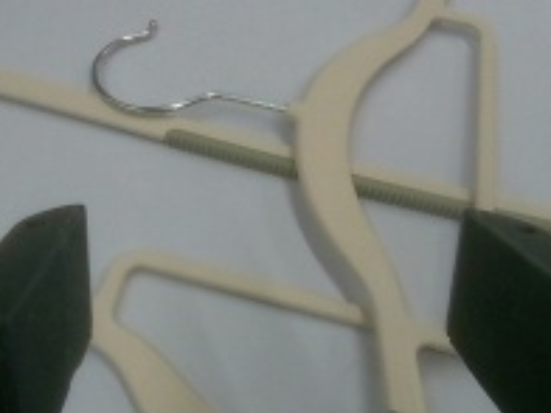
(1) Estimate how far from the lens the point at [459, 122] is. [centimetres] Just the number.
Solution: 24.9
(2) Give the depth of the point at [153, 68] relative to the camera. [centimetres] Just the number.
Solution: 24.1
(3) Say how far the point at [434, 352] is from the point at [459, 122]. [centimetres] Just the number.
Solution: 9.8
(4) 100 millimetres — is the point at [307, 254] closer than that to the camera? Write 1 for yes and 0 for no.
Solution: 0
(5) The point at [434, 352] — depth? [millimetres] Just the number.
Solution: 195
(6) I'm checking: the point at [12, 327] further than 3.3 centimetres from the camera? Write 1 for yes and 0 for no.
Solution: 1
